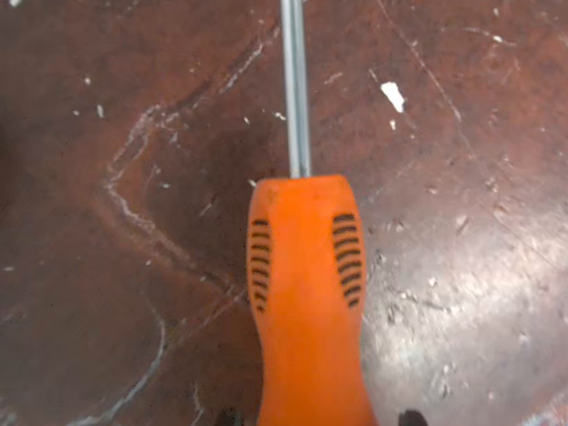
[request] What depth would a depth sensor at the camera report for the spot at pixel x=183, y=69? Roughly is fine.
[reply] 12 cm
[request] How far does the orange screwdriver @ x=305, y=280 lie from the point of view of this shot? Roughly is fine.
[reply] 8 cm
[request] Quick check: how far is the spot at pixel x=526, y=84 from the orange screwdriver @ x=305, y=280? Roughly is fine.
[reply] 9 cm
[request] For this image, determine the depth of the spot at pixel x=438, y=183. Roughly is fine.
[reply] 12 cm
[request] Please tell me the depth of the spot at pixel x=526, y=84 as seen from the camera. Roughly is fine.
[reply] 12 cm
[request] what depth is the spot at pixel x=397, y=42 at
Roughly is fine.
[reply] 12 cm
